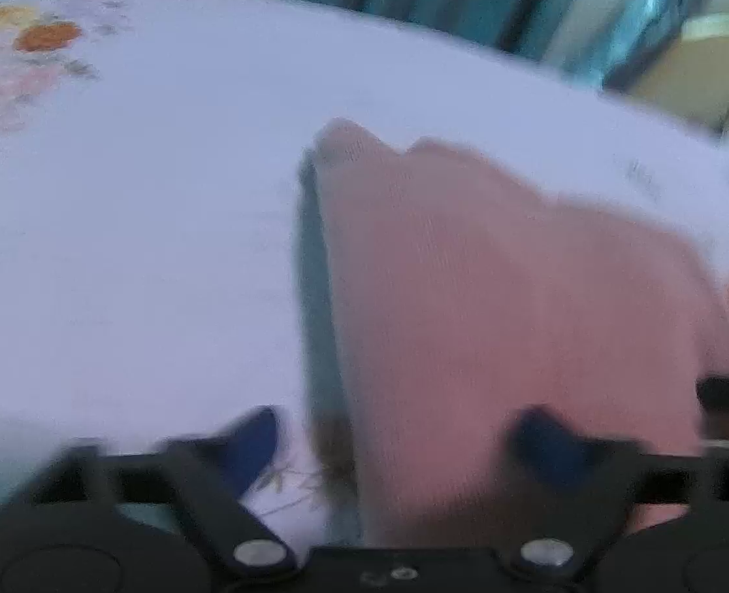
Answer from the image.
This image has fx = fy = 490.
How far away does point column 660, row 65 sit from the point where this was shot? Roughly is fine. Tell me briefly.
Around 1.08 m.
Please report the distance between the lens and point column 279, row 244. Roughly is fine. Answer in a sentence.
It's 0.20 m away.
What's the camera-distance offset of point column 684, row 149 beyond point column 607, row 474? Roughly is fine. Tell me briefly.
Close to 0.39 m.
